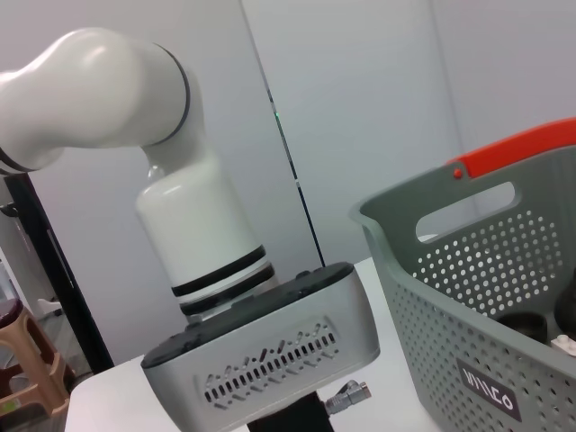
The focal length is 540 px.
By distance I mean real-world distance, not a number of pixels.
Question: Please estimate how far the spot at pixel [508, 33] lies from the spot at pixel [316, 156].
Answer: approx. 33 centimetres

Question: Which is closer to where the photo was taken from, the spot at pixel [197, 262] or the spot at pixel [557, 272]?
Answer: the spot at pixel [197, 262]

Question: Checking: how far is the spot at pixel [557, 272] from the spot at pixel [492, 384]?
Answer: approx. 27 centimetres

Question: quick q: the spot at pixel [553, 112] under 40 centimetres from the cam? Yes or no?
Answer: no

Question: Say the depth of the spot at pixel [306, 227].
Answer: approx. 91 centimetres

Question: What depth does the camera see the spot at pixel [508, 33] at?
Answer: approx. 68 centimetres

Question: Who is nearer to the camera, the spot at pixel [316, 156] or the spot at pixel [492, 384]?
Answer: the spot at pixel [492, 384]

